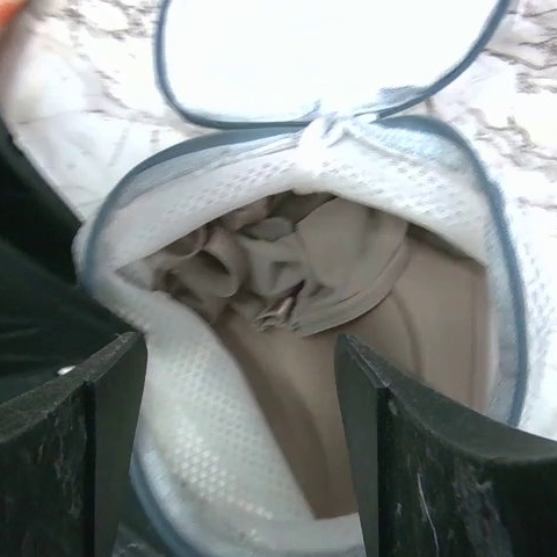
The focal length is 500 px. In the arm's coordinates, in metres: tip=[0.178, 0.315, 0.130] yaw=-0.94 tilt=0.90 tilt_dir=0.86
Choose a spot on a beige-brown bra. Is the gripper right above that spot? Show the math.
Beige-brown bra: at (323, 267)
Spot straight below the gripper: (294, 321)
Gap right in the image: about 0.016 m
Gap up in the image: about 0.023 m
Image right, in the arm's axes = (cos(yaw), sin(yaw)) = (cos(-0.94), sin(-0.94)) = (0.590, -0.808)
Image up, in the arm's axes = (-sin(yaw), cos(yaw)) = (0.808, 0.590)
Move = gap right * image right + gap up * image up = 0.016 * (0.590, -0.808) + 0.023 * (0.808, 0.590) = (0.028, 0.001) m
New position = tip + move = (0.178, 0.315) + (0.028, 0.001) = (0.206, 0.316) m
Distance to move = sqrt(0.028^2 + 0.001^2) = 0.028 m
Lined up (within 0.02 m)? 0.028 >= 0.02, so no
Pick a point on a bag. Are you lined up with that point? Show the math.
Bag: at (229, 406)
Spot straight below the gripper: (294, 321)
Gap right in the image: about -0.019 m
Gap up in the image: about -0.032 m
Image right, in the arm's axes = (cos(yaw), sin(yaw)) = (cos(-0.94), sin(-0.94)) = (0.590, -0.808)
Image up, in the arm's axes = (-sin(yaw), cos(yaw)) = (0.808, 0.590)
Move = gap right * image right + gap up * image up = -0.019 * (0.590, -0.808) + (-0.032) * (0.808, 0.590) = (-0.037, -0.004) m
New position = tip + move = (0.178, 0.315) + (-0.037, -0.004) = (0.141, 0.311) m
Distance to move = sqrt((-0.037)^2 + (-0.004)^2) = 0.037 m
Lined up (within 0.02 m)? 0.037 >= 0.02, so no
